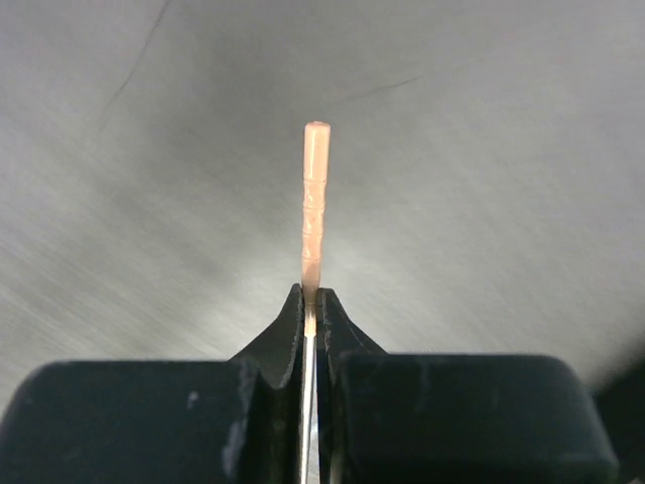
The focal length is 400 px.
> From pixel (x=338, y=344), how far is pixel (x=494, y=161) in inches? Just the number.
5.4
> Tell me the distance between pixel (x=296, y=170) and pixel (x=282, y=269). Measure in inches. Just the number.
2.0
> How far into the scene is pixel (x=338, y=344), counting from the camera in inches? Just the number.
3.5
